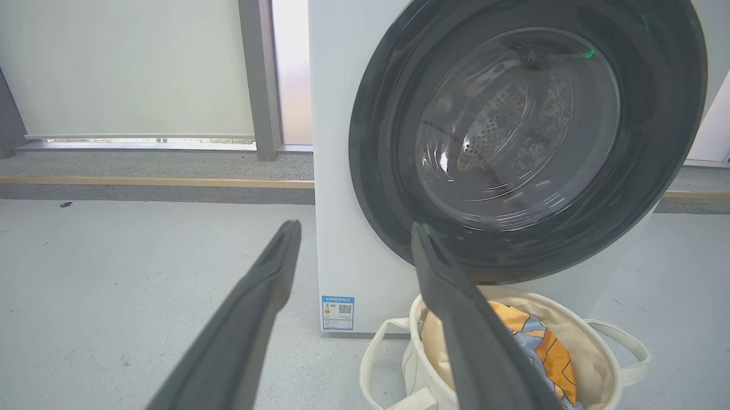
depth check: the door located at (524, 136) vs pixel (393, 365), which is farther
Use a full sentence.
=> In this photo, of the door located at (524, 136) and pixel (393, 365), the more distant one is pixel (393, 365).
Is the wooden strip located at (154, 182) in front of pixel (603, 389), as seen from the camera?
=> No
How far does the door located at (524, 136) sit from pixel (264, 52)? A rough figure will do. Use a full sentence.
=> The distance of pixel (264, 52) from the door located at (524, 136) is about 109 centimeters.
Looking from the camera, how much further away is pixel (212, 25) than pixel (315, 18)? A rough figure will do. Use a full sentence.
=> Along the optical axis, pixel (212, 25) is offset behind pixel (315, 18) by 83 centimeters.
